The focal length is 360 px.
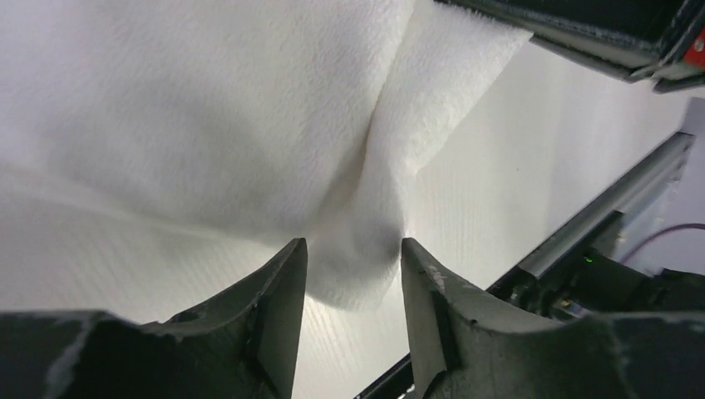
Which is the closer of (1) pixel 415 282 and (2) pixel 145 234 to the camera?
(1) pixel 415 282

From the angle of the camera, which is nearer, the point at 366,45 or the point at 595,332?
the point at 595,332

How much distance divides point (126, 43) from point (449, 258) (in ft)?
0.729

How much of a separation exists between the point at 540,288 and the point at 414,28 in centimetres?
30.2

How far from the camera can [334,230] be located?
0.172 meters

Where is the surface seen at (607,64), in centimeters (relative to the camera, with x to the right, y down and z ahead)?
(9.2, -5.0, 13.1)

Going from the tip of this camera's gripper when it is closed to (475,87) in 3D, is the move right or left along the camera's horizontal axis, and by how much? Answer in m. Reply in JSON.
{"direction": "right", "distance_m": 0.052}

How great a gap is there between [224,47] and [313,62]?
0.035m

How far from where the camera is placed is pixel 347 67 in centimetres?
15.1

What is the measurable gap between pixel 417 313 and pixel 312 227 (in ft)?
0.266

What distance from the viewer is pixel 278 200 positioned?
16.1cm

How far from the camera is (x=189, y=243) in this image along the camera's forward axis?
0.146 metres

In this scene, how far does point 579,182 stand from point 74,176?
0.381m

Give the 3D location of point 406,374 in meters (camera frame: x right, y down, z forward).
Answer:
(0.038, 0.136, 0.280)

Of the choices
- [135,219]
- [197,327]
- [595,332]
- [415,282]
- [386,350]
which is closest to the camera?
[595,332]

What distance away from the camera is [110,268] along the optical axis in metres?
0.132

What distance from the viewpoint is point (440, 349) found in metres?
0.080

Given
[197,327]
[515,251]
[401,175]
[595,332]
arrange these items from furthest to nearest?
[515,251], [401,175], [197,327], [595,332]

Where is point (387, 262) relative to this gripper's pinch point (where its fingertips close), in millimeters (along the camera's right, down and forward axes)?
(15, 10, 15)

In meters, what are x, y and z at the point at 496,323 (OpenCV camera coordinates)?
(0.024, 0.022, 0.063)

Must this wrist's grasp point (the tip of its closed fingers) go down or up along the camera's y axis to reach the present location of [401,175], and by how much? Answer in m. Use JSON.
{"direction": "up", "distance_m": 0.030}

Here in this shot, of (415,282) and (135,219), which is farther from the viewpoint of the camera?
(135,219)

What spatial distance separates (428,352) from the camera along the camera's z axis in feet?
0.306

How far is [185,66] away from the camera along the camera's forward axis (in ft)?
0.401

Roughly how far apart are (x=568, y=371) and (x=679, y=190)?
2.365ft

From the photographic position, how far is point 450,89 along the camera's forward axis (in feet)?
0.491

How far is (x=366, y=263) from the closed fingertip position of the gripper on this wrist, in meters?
0.019
